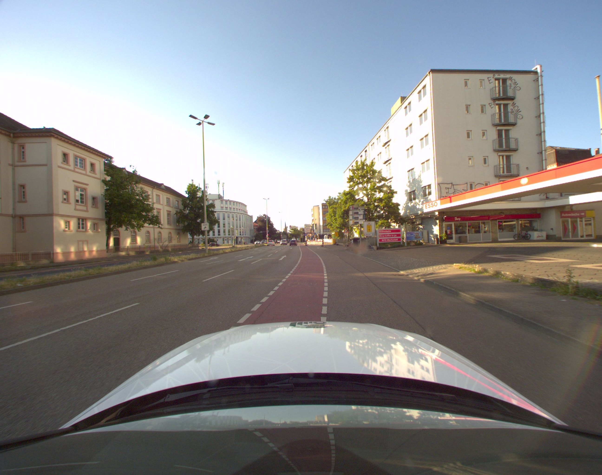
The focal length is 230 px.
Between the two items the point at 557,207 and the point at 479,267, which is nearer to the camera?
the point at 479,267

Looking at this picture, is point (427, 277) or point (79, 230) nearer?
point (427, 277)

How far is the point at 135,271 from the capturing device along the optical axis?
12166 mm

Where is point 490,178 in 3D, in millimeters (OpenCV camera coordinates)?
(19883, -6158, 24185)

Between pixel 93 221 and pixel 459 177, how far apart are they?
1645 inches

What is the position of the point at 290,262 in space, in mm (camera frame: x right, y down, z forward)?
(-921, 1686, 14473)

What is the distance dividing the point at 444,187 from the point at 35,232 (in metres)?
41.6

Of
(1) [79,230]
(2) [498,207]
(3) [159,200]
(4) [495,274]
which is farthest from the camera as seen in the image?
(3) [159,200]

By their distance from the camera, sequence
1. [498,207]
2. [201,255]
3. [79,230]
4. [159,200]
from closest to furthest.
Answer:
[201,255]
[498,207]
[79,230]
[159,200]

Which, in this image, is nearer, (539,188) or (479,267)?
(479,267)

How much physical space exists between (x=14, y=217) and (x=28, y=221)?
4.16 feet

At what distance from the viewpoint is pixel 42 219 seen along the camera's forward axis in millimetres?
22324

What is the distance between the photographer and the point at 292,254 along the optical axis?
22.1 metres

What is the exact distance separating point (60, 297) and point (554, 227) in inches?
1474

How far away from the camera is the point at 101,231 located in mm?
27658

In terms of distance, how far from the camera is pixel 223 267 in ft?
42.1

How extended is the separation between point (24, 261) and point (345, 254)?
103ft

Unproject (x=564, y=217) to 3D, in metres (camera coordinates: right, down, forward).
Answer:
(26.97, -1.96, 23.45)

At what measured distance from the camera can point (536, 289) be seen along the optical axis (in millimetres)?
5373

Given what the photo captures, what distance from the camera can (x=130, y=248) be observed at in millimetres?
37759

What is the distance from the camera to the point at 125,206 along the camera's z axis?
28190 mm

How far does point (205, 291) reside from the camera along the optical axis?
22.4 ft

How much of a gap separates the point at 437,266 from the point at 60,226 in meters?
33.5
